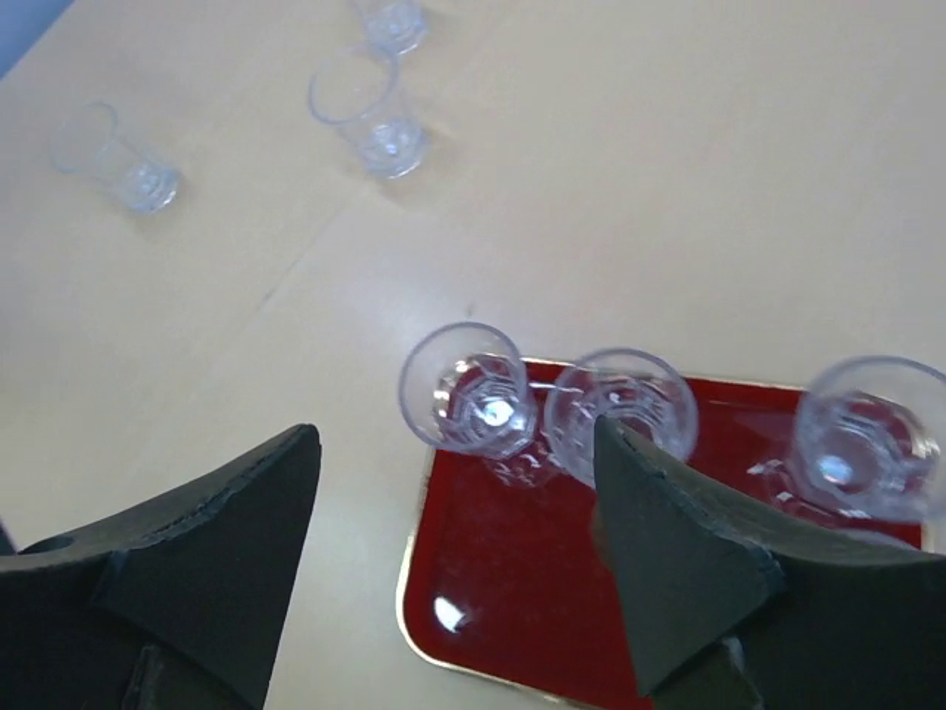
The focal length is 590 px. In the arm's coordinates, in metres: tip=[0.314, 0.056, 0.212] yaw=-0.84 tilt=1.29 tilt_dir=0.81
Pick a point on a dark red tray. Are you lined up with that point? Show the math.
Dark red tray: pixel (507, 598)
Where the gripper would land if lowered vertically: (559, 525)
Error right in the image ≈ -0.029 m
Error up in the image ≈ -0.036 m
Image right, in the arm's axes = (cos(yaw), sin(yaw)) = (cos(-0.84), sin(-0.84)) = (0.667, -0.745)
Image up, in the arm's axes = (-sin(yaw), cos(yaw)) = (0.745, 0.667)
Move = error right × image right + error up × image up = -0.029 × (0.667, -0.745) + (-0.036) × (0.745, 0.667) = (-0.046, -0.002) m
Goal = tip + move = (0.314, 0.056) + (-0.046, -0.002) = (0.268, 0.054) m
Length of the move = √((-0.046)² + (-0.002)²) = 0.046 m
Lined up (within 0.02 m)? 0.046 ≥ 0.02, so no
